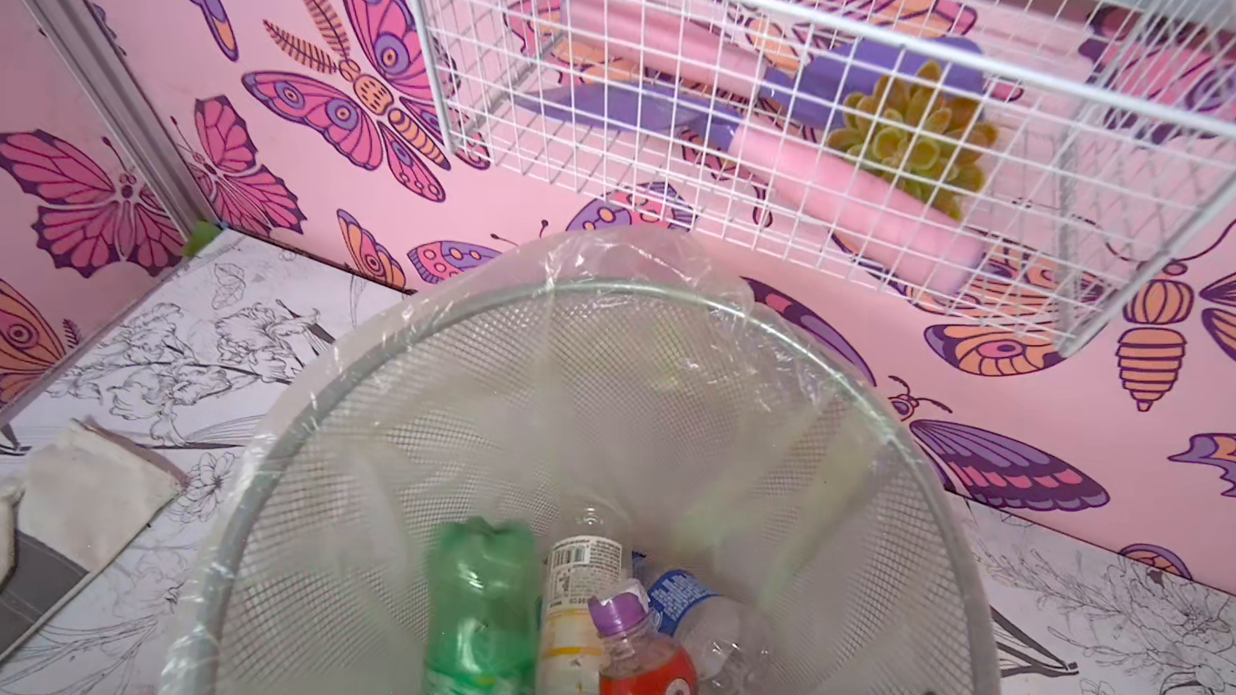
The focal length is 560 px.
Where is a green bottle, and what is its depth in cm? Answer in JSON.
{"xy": [484, 567], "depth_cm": 30.8}
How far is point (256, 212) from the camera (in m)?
0.651
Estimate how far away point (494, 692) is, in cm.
30.5
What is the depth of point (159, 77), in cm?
54.7
